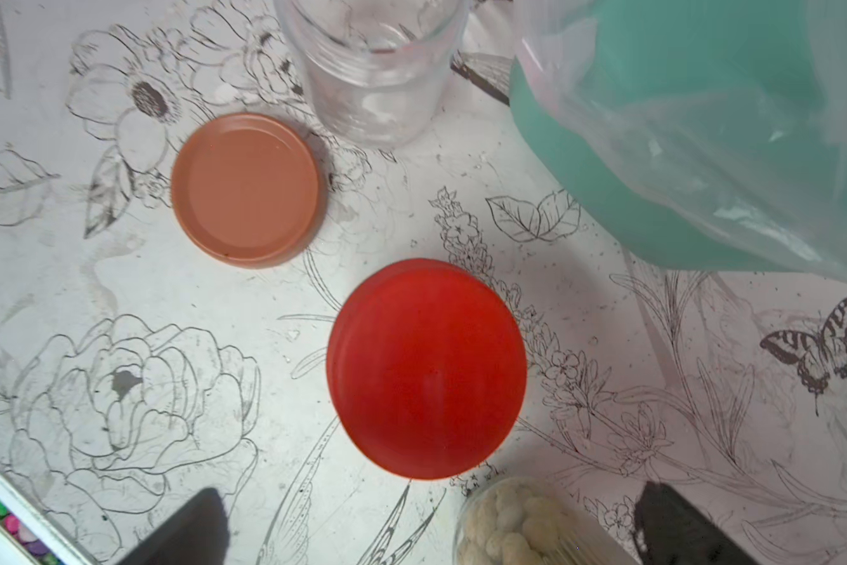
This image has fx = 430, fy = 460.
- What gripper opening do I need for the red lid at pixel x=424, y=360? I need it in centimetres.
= 6.7
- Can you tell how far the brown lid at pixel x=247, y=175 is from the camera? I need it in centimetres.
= 24.2
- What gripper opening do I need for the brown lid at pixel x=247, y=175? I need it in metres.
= 0.080
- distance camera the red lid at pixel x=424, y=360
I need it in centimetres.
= 13.8
